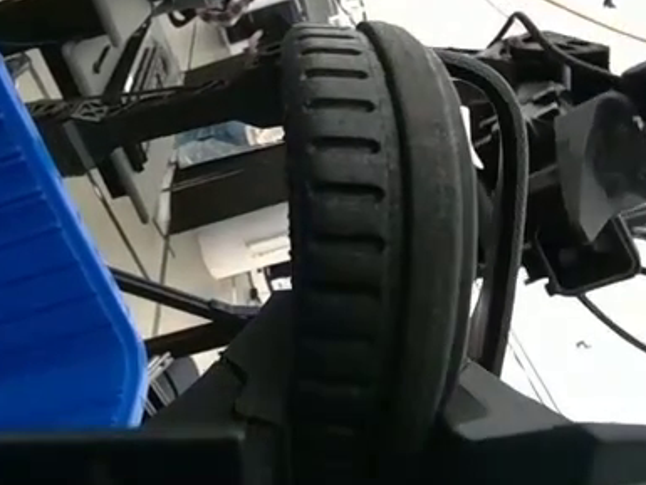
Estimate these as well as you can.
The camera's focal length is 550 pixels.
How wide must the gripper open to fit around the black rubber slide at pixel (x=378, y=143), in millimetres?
Approximately 23 millimetres.
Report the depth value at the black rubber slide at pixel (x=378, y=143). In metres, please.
Approximately 0.071 metres.
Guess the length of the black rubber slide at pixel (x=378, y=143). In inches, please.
Approximately 2.5 inches.
